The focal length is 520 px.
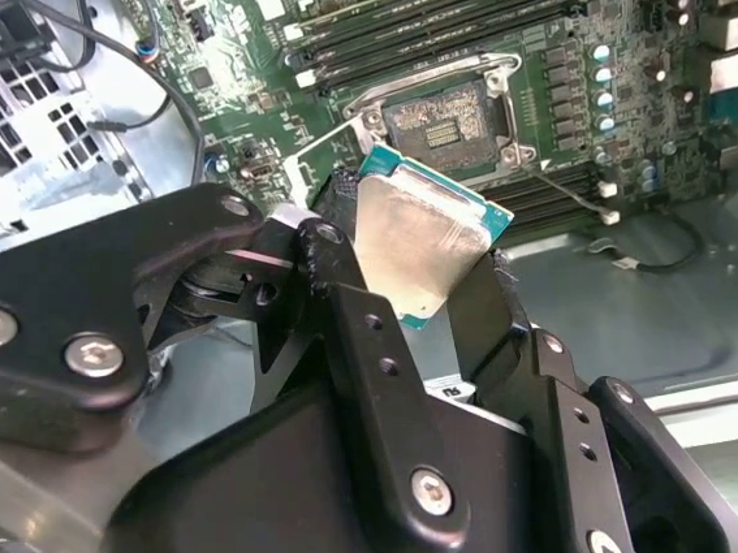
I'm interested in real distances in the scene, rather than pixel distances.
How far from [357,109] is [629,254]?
18.4cm

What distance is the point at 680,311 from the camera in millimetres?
263

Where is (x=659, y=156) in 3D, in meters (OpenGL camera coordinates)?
(0.176, 0.073, -0.307)

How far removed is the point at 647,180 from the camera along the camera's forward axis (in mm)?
309

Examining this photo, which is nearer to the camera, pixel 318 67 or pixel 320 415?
pixel 320 415

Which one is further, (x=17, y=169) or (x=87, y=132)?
(x=87, y=132)

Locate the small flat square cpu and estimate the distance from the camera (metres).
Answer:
(421,233), 0.146 metres

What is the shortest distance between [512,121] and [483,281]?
180 millimetres

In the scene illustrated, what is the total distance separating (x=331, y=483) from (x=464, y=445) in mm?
25

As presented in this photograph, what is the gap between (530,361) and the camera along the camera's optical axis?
0.363 feet

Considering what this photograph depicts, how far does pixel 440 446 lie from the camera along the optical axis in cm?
6.9

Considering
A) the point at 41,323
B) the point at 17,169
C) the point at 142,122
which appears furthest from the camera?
the point at 142,122

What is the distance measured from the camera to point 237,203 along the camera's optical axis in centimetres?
10.5

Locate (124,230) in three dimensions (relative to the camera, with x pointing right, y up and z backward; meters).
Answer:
(-0.039, 0.007, -0.082)

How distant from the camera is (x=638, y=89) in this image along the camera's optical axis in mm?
284

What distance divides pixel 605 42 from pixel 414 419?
0.901ft

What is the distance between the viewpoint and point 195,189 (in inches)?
3.99

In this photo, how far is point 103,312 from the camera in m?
0.067
